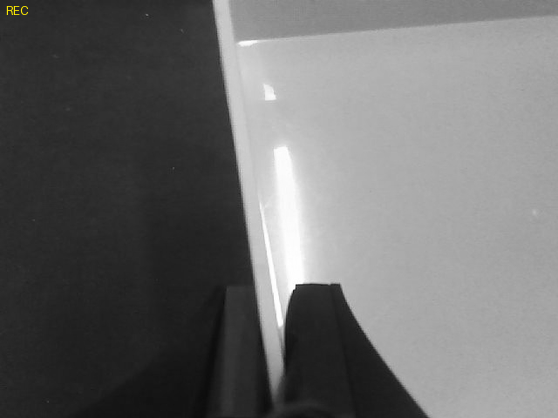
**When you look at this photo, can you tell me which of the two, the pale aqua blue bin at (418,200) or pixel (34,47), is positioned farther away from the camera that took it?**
Pixel (34,47)

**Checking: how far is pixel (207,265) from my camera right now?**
Roughly 472 mm

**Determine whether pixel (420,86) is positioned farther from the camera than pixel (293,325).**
Yes

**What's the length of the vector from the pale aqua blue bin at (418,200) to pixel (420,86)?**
Roughly 62 mm

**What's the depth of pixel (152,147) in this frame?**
Roughly 543 mm

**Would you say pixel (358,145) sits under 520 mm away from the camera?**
Yes

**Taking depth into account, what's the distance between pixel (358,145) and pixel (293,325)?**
Roughly 137 mm

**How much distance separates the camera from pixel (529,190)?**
Roughly 220 mm

